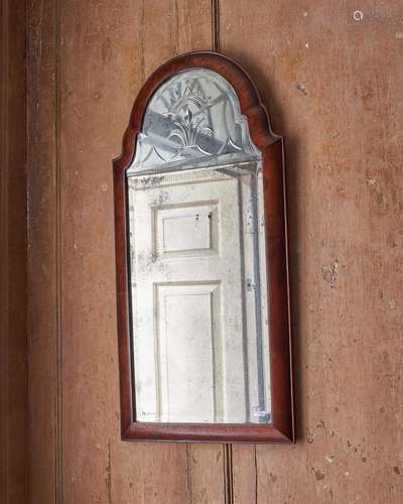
**In this picture, how far from the camera is the foxed mirror plate at x=198, y=259 in centimeters? Return JSON.**
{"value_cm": 250}

**The foxed mirror plate at x=198, y=259 and the surface at x=253, y=25: distance in centimeters? Return JSON.**
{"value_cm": 59}

**What's the as-the-crow-flies distance from the surface at x=211, y=406 to the surface at x=371, y=408 in centimeters? Return JSON.**
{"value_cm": 38}

**From where this photo was taken, how far away is the surface at x=371, y=408 in centimeters? Return JSON.**
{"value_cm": 236}

**Guess how far the surface at x=211, y=406 is from the lens. (in centimeters) Return JSON.**
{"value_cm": 245}

**Is distance camera to the surface at x=144, y=152 smaller than 100 cm? Return JSON.**
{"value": false}

**How much distance separates the camera from the surface at x=253, y=25 in centimeters? Return JSON.**
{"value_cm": 253}

